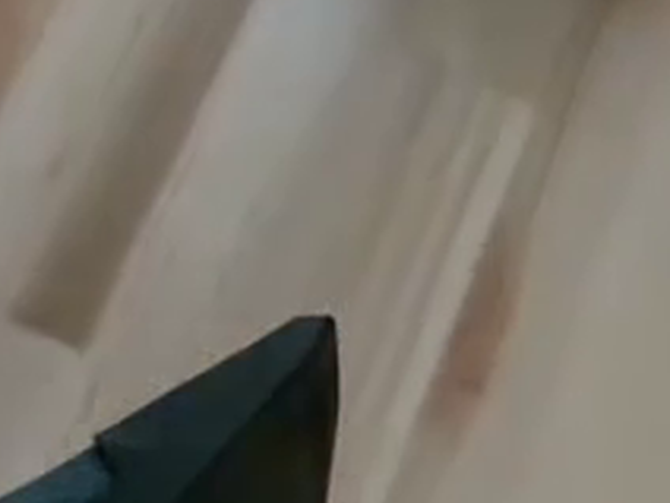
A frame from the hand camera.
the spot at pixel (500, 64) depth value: 30.0 cm.
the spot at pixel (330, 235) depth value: 28.7 cm.
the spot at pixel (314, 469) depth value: 9.8 cm.
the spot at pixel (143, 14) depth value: 28.2 cm.
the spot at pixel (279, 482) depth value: 8.8 cm.
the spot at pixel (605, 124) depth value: 30.5 cm.
